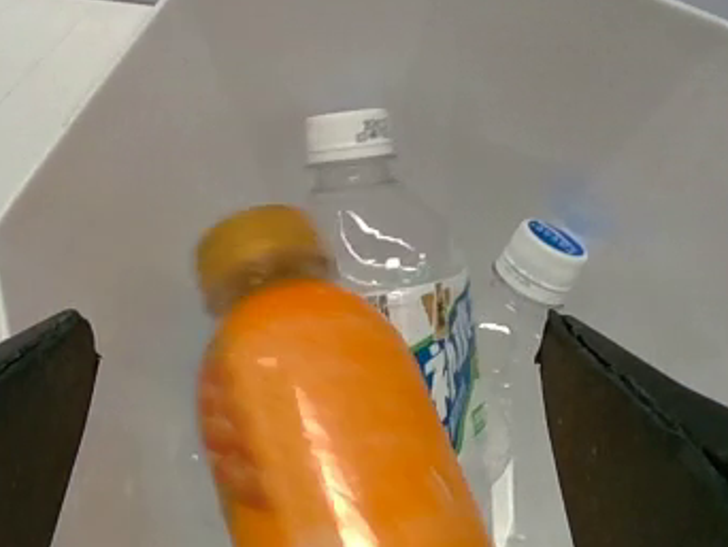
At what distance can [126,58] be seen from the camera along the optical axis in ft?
0.721

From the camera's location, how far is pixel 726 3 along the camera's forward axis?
51.1 cm

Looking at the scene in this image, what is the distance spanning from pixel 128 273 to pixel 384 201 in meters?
0.092

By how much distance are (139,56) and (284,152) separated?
0.076 metres

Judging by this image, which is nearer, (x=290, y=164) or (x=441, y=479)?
(x=441, y=479)

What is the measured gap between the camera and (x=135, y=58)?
222 mm

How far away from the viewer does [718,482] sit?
0.080m

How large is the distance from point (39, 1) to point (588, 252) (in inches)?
17.36

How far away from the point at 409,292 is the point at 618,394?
16.5 cm

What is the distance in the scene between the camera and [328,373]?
21.2 cm

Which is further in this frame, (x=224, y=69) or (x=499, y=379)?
(x=499, y=379)

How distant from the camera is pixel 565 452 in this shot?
0.136 metres

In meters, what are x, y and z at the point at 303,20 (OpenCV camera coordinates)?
(-0.019, -0.078, 0.252)

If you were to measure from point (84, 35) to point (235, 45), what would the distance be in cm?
36.2

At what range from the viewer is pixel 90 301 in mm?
226

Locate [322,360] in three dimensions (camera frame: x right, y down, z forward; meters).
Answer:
(-0.011, 0.022, 0.214)

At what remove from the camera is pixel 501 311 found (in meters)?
0.333

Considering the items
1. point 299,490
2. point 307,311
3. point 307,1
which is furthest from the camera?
point 307,1

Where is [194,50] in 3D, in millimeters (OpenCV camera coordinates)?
(-50, -66, 241)

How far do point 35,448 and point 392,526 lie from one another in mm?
97

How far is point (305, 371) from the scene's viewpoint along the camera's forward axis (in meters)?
0.212

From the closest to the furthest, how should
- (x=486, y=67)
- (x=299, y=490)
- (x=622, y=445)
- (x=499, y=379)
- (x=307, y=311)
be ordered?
(x=622, y=445) < (x=299, y=490) < (x=307, y=311) < (x=486, y=67) < (x=499, y=379)

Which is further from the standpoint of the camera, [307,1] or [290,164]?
[290,164]
